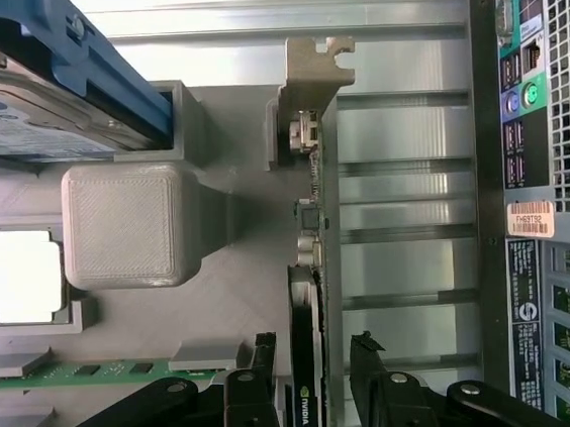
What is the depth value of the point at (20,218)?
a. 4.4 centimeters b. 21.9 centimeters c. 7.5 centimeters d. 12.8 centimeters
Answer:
b. 21.9 centimeters
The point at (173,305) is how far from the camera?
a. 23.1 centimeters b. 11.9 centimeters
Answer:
a. 23.1 centimeters
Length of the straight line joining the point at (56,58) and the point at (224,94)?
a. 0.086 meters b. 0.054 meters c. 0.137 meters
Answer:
c. 0.137 meters
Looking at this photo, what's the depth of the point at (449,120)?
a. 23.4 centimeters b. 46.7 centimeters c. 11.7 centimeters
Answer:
a. 23.4 centimeters
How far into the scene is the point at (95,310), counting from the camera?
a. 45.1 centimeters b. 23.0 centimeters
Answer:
b. 23.0 centimeters
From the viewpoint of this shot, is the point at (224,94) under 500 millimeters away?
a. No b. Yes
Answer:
b. Yes
